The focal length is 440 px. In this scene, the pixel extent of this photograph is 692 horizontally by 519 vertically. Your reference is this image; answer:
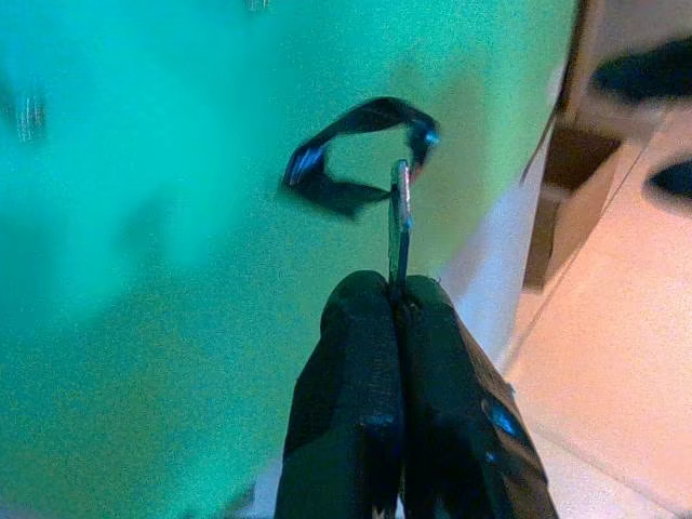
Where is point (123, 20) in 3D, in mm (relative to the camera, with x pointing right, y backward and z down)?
(-66, -127, -69)

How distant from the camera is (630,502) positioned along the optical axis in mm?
778

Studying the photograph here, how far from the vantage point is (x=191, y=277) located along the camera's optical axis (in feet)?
0.608

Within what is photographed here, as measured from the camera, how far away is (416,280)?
90 millimetres

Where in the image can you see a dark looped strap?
(363, 158)

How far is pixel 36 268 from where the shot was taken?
13.7 centimetres

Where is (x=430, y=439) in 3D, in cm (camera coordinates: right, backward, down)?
(1.1, -6.1, 2.5)

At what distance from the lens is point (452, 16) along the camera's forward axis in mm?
262

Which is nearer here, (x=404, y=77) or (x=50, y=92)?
(x=50, y=92)

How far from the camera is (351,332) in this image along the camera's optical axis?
0.070 meters

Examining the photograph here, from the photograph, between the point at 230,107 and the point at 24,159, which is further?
the point at 230,107

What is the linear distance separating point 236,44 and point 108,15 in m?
0.046

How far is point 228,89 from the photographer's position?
16.4 cm

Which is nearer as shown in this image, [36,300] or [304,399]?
[304,399]

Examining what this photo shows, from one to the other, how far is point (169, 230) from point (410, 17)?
167mm

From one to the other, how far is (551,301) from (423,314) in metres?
1.046

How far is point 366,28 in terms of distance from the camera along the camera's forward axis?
8.20 inches

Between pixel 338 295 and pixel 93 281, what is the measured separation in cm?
11.0
